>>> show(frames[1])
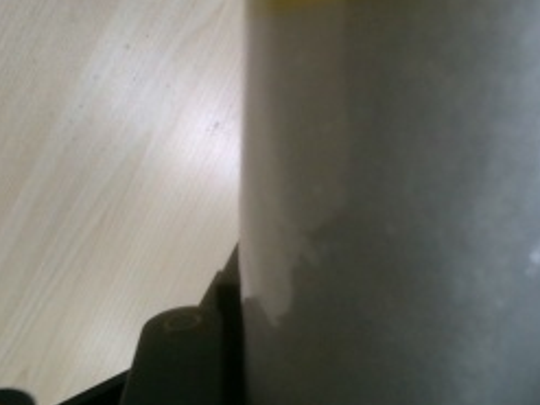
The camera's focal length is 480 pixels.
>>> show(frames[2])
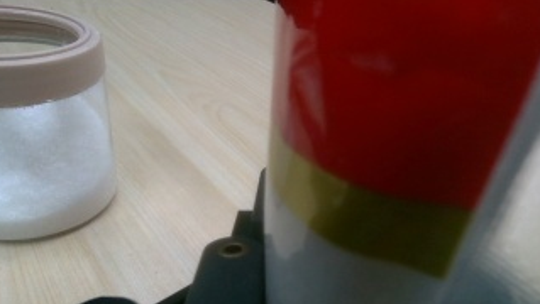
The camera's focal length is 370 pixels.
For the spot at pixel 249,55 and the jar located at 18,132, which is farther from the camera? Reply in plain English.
Between the spot at pixel 249,55 and the jar located at 18,132, the greater distance from the camera belongs to the spot at pixel 249,55.
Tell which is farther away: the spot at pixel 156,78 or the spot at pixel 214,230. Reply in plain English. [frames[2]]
Out of the spot at pixel 156,78 and the spot at pixel 214,230, the one further from the camera is the spot at pixel 156,78.
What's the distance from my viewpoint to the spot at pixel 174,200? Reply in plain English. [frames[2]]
The spot at pixel 174,200 sits 22.9 cm from the camera.
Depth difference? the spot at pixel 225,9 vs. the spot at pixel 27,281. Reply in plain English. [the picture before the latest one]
The extra depth of the spot at pixel 225,9 over the spot at pixel 27,281 is 5.3 cm.
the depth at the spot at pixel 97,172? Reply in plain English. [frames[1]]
From the look of it, the spot at pixel 97,172 is 26.9 cm from the camera.
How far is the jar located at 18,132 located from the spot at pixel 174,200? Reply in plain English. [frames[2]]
A string stretched from the jar located at 18,132 to the spot at pixel 174,200 would measure 9.2 cm.
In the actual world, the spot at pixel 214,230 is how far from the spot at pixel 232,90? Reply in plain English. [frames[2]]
The actual distance between the spot at pixel 214,230 and the spot at pixel 232,90 is close to 19.7 cm.
